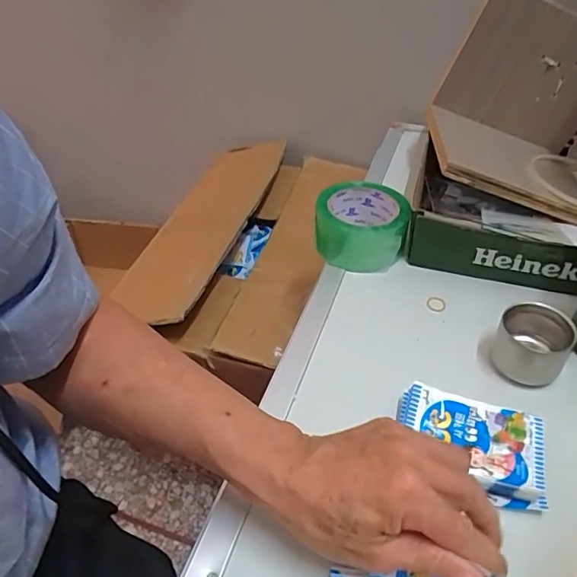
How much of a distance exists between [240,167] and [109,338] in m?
0.75

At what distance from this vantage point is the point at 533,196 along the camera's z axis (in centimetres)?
58.1

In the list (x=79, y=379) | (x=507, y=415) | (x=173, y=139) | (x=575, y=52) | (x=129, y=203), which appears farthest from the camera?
(x=129, y=203)

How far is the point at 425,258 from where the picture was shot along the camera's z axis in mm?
573

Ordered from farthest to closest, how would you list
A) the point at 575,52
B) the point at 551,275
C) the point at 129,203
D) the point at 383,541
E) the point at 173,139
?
the point at 129,203 > the point at 173,139 > the point at 575,52 > the point at 551,275 > the point at 383,541

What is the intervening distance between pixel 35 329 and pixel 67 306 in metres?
0.03

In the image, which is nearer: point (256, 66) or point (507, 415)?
point (507, 415)

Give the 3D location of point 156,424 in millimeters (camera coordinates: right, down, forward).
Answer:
(-89, 91, 345)

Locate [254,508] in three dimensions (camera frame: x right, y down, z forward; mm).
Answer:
(-25, 163, 379)

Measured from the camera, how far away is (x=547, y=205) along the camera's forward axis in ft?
1.93

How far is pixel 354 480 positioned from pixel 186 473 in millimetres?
907

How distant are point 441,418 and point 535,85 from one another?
46.8cm

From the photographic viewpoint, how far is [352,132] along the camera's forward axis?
3.256 ft

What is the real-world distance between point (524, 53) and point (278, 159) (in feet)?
1.64

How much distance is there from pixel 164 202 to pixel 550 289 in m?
0.87

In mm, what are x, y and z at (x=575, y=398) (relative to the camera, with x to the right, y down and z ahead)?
(261, 100, 467)

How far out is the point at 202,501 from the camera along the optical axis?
1.08 metres

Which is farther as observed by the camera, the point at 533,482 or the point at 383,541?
the point at 533,482

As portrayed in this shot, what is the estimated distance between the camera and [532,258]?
52.1 cm

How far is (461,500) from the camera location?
30.7 centimetres

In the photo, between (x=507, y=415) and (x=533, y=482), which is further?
(x=507, y=415)

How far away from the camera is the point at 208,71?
1030 mm

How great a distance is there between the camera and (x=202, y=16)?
3.260ft
